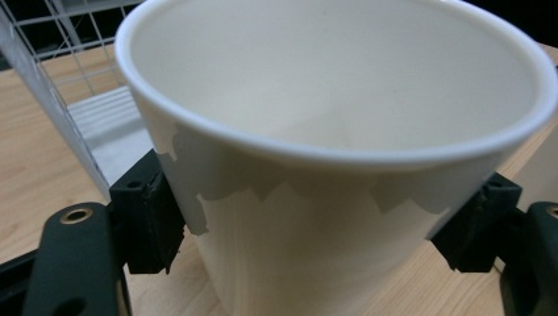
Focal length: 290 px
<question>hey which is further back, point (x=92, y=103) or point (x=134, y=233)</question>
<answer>point (x=92, y=103)</answer>
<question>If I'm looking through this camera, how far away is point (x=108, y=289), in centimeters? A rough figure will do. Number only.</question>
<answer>5</answer>
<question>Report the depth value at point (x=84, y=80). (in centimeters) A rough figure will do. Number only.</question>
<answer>31</answer>
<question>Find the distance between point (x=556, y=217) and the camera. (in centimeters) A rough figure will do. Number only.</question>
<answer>7</answer>
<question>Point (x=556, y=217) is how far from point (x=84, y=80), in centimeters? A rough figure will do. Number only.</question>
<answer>38</answer>
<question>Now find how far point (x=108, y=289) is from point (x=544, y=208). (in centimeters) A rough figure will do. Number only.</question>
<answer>10</answer>
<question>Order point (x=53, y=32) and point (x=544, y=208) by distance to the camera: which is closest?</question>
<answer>point (x=544, y=208)</answer>
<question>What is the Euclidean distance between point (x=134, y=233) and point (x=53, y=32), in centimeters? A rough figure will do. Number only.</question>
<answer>213</answer>
